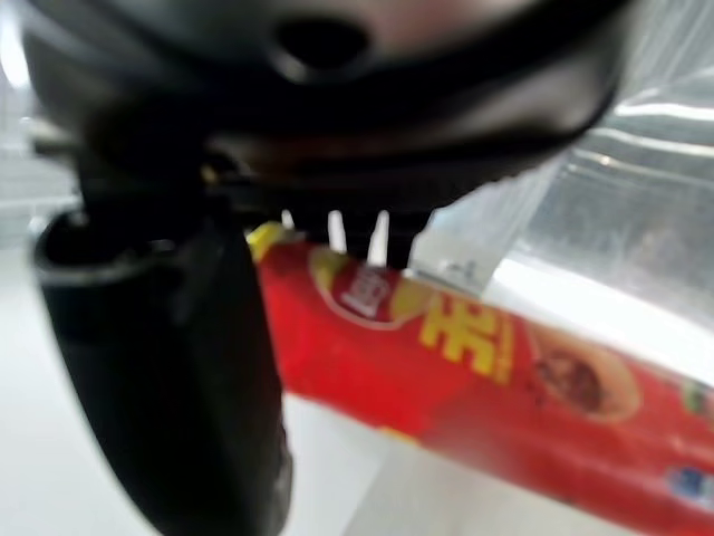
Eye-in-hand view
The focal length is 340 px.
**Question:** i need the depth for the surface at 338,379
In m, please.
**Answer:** 0.103 metres.

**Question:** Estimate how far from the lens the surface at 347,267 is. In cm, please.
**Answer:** The camera is 11.6 centimetres from the surface at 347,267.

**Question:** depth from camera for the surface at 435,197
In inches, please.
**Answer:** About 2.8 inches from the camera.

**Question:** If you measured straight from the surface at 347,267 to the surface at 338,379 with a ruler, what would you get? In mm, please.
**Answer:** Straight line: 37 millimetres.

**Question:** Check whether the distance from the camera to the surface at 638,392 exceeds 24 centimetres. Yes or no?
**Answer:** No.

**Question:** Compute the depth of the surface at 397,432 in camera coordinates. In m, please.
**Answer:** I'd say 0.105 metres.

